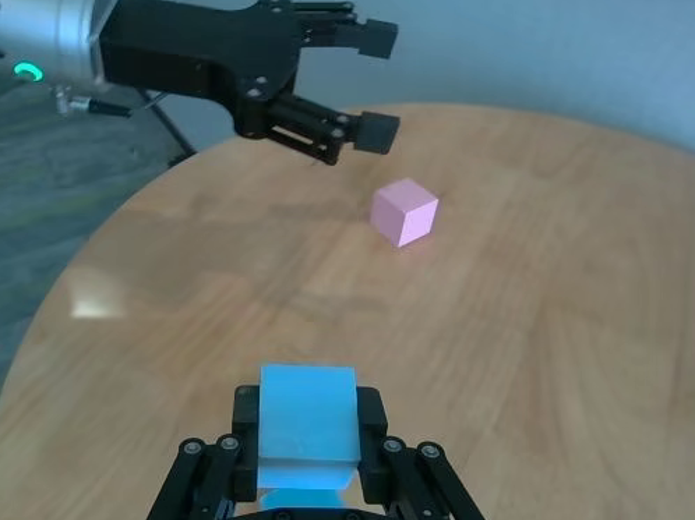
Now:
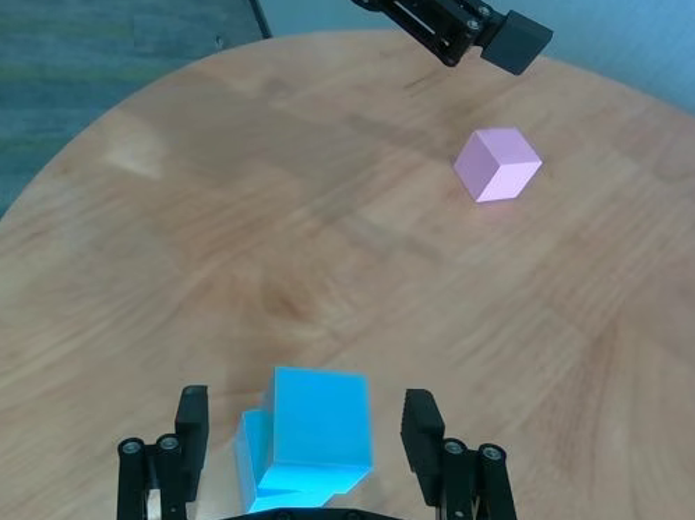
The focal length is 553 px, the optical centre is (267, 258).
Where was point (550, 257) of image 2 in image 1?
[473, 274]
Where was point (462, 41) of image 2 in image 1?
[334, 145]
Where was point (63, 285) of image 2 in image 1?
[72, 438]
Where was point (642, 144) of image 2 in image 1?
[517, 152]
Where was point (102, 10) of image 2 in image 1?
[16, 157]
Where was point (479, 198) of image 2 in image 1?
[399, 244]
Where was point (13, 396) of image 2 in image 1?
out of view
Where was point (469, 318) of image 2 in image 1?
[423, 349]
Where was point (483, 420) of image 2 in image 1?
[462, 433]
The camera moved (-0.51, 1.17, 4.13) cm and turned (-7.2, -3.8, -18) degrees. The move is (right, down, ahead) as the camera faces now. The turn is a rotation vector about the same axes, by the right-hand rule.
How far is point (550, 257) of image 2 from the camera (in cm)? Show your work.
Match in image 1: (473, 274)
Lens distortion: small
Corrected for the turn = (473, 274) rotated by (7.2, 3.8, 18) degrees = (510, 275)
Parallax in x = 510 - 550 = -40 px
Pixels from centre = 510 - 267 = 243 px
Depth = (focal length · move right - pixels from centre · move ahead) / parallax = (553 · (-0.51) - 243 · 4.13) / (-40) = (-282.03 - 1003.59) / (-40) = -1285.62 / (-40) = 32.1 cm
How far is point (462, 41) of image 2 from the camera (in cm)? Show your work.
Match in image 1: (334, 145)
Lens distortion: small
Corrected for the turn = (334, 145) rotated by (7.2, 3.8, 18) degrees = (418, 103)
Parallax in y = 103 - 41 = 62 px
Pixels from centre = 103 - 258 = -155 px
Depth = (focal length · move down - pixels from centre · move ahead) / parallax = (553 · 1.17 - (-155) · 4.13) / 62 = (647.01 - (-640.15)) / 62 = 1287.16 / 62 = 20.8 cm
